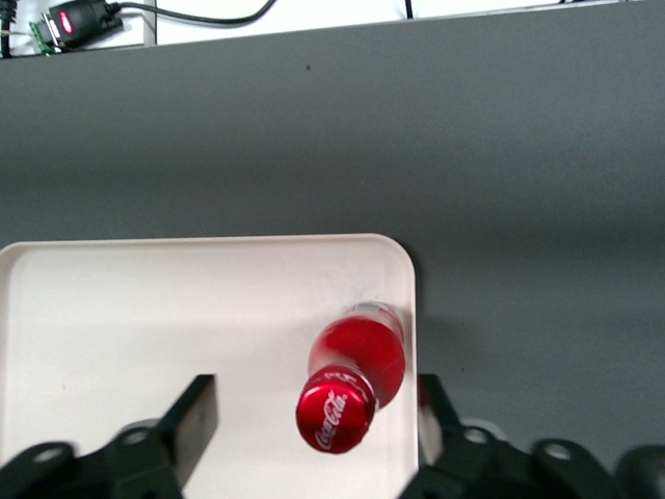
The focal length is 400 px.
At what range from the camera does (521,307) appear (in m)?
0.311

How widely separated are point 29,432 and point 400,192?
1.266ft

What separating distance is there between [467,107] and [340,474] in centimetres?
31.4

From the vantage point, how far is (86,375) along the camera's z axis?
1.143ft

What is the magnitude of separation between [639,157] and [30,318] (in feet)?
1.743

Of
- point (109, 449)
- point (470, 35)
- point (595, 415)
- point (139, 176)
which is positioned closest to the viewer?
point (109, 449)

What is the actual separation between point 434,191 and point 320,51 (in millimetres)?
156

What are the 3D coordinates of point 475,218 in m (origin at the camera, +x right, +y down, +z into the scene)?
(0.110, -0.025, 0.319)

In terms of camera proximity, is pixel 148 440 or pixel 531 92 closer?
pixel 148 440

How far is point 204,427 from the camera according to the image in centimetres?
12.9

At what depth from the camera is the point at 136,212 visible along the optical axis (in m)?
0.352

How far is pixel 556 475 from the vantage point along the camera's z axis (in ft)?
0.278

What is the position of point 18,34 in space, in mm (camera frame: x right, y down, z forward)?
(-296, -200, 369)

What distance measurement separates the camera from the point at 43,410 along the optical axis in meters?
0.351

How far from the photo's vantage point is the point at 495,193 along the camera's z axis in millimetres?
318

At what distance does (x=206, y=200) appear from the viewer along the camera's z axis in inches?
13.60

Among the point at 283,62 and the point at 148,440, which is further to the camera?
the point at 283,62
